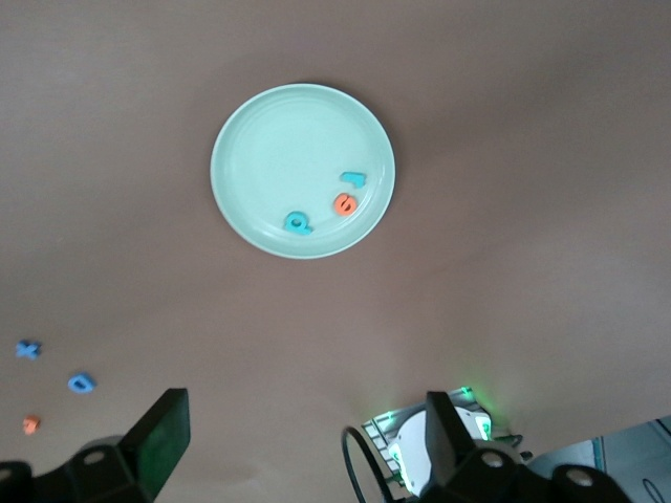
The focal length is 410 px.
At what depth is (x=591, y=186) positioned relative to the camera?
1.629 ft

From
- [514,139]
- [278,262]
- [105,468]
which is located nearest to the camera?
[105,468]

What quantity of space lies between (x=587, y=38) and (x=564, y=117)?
7.9cm

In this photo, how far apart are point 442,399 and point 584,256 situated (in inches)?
20.22

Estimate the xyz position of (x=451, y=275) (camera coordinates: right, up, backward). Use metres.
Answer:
(0.154, -0.030, -0.550)

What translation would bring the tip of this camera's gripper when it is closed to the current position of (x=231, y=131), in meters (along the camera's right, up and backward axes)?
(-0.099, 0.184, -0.250)

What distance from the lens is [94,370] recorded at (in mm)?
587

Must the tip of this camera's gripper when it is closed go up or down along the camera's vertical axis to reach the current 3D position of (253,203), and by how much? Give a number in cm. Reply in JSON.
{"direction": "up", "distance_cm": 11.7}

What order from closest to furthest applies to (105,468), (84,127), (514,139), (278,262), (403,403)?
1. (105,468)
2. (84,127)
3. (514,139)
4. (278,262)
5. (403,403)

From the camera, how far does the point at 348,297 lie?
1.825ft

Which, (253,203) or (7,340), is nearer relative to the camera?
(253,203)

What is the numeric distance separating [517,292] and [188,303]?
45.6 centimetres

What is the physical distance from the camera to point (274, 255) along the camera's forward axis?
20.20 inches

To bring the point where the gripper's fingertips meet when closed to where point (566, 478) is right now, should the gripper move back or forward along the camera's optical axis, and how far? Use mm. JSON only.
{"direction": "back", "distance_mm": 68}

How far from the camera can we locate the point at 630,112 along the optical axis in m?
0.45

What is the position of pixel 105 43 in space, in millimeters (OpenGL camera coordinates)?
(-220, 199, -380)

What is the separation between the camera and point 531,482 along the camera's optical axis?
102mm

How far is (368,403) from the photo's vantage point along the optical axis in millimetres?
673

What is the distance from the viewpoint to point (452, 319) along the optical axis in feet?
1.94

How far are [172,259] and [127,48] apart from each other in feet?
0.78

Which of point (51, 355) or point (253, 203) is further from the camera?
point (51, 355)

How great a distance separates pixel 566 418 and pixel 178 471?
0.71 m

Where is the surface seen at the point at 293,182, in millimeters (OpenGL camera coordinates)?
(-51, 80, -463)

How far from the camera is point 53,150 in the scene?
426 mm

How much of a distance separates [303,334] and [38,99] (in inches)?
16.21

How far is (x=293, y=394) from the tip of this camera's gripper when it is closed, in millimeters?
514

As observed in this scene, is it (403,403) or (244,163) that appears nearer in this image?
(244,163)
